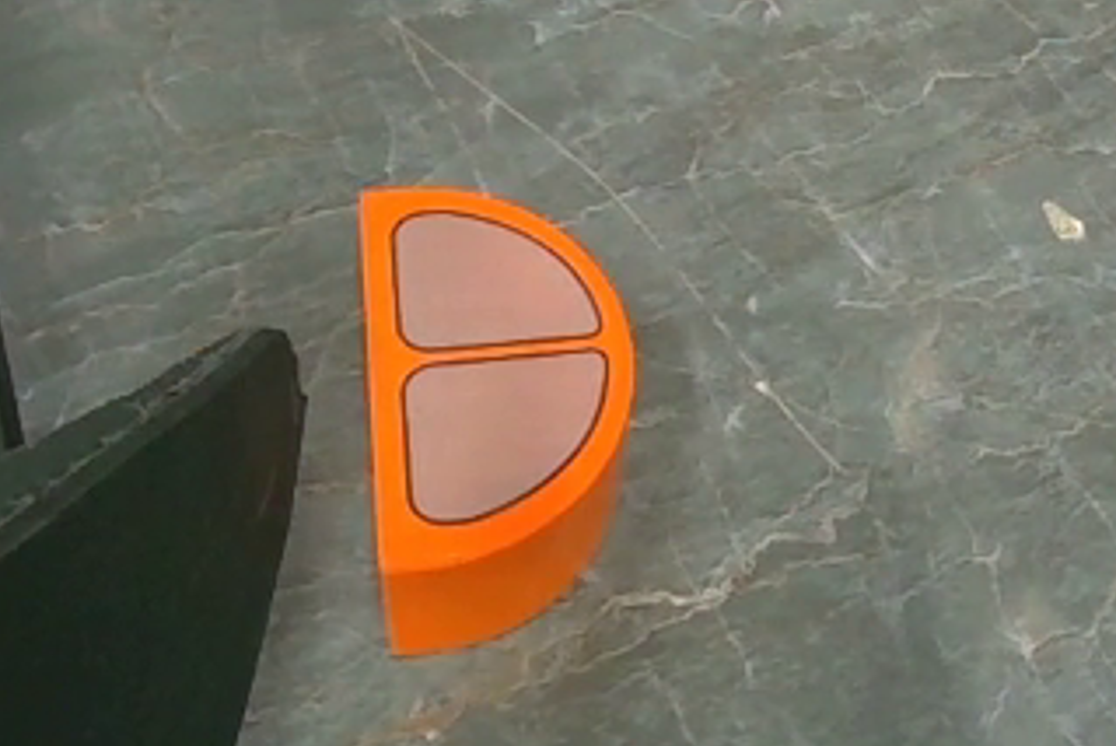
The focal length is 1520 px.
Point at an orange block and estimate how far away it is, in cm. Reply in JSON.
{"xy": [495, 316], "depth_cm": 22.3}
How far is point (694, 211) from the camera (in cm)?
27.9
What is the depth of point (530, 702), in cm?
22.0
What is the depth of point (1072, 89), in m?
0.312
